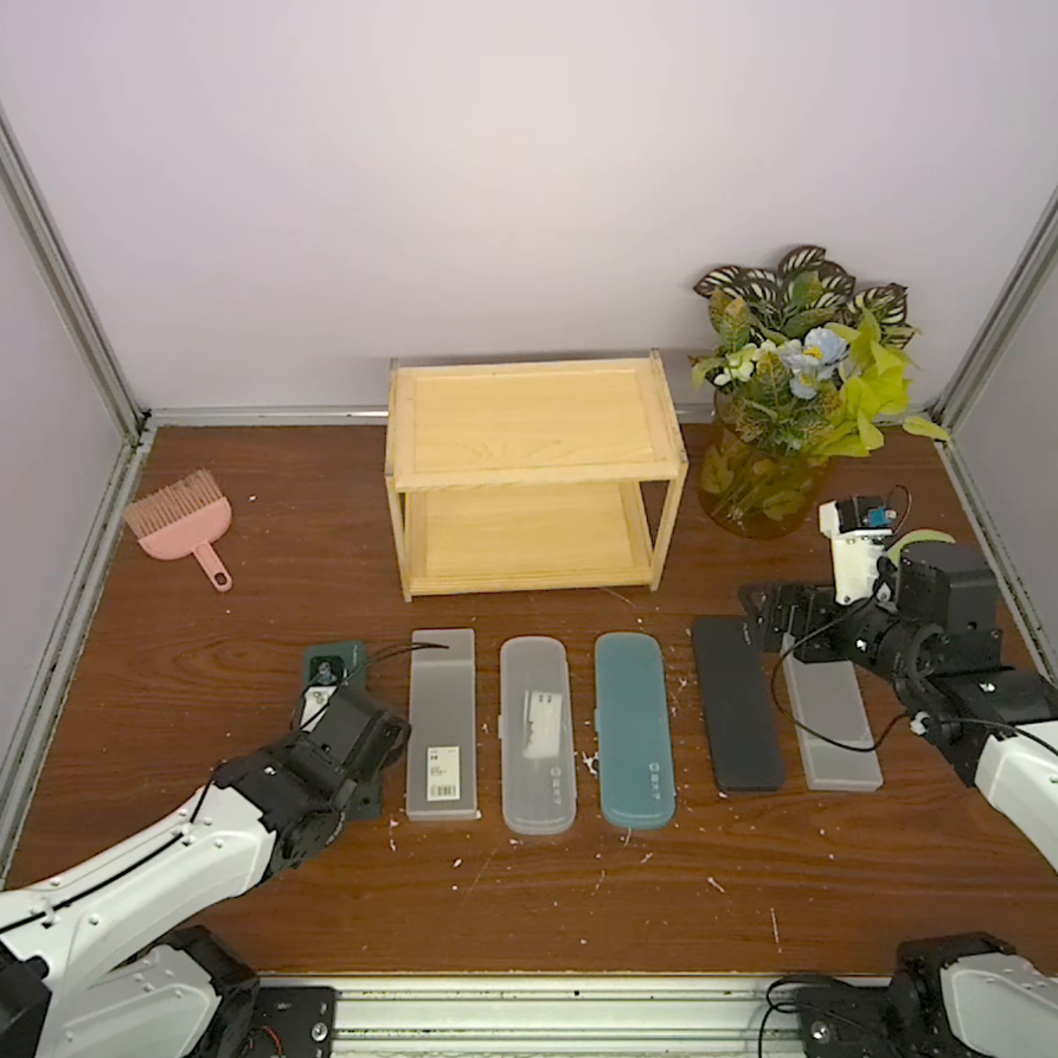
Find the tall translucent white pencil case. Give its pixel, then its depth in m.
(831, 709), 0.925 m
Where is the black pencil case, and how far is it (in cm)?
(739, 728), 92.4 cm
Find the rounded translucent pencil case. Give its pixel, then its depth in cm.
(537, 732), 90.8 cm
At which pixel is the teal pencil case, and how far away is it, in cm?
(629, 667), 97.4 cm
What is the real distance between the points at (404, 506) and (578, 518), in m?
0.23
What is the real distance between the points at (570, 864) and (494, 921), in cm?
9.0
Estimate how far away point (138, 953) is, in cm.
51.6
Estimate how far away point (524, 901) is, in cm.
82.5
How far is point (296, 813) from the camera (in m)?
0.61
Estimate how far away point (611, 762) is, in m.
0.89
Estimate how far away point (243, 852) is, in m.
0.57
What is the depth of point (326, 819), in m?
0.64
